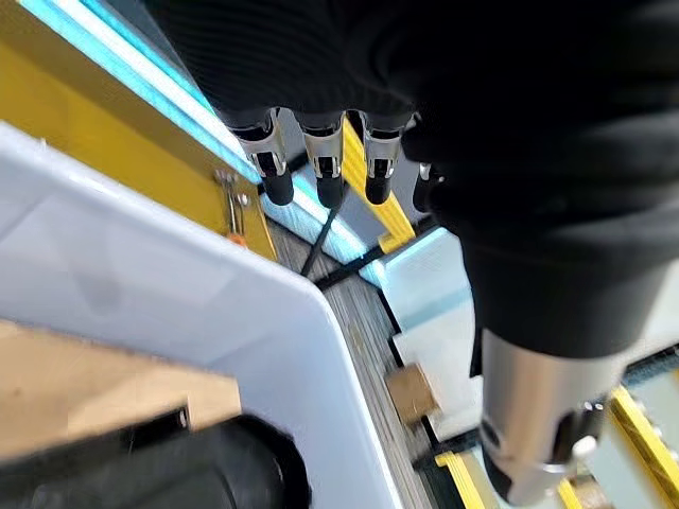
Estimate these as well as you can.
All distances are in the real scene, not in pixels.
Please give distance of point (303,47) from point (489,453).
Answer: 10 cm
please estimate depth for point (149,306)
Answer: 16 cm
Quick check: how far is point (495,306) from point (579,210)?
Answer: 2 cm
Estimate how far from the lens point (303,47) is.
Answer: 7 cm
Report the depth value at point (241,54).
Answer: 7 cm
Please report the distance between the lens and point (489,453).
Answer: 8 cm
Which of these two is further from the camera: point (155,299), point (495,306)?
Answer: Point (155,299)
